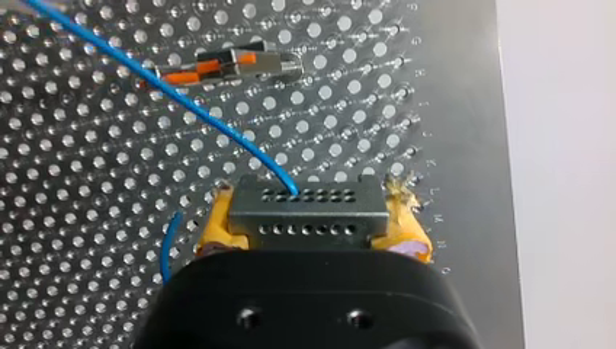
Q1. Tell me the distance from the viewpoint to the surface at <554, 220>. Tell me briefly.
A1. Approximately 13.1 inches.

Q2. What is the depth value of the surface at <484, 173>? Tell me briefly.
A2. About 12.7 inches.

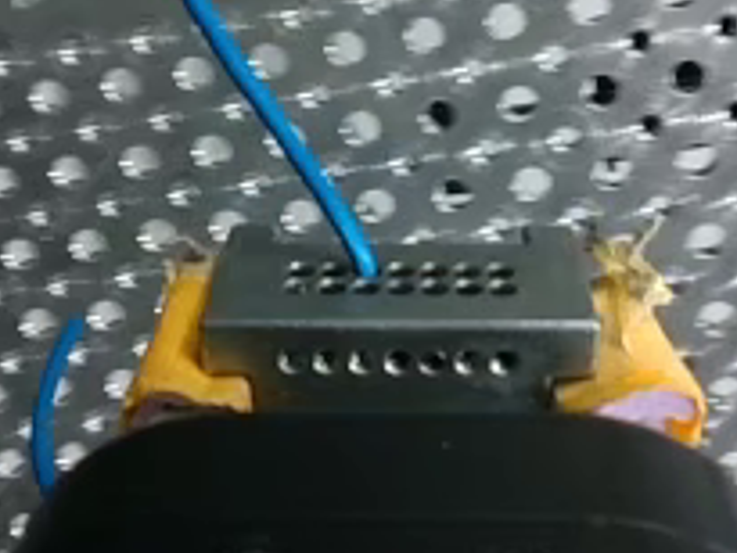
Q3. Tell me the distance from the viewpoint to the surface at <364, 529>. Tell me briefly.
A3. Approximately 3.1 inches.

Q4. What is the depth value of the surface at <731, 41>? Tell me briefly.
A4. About 10.6 inches.

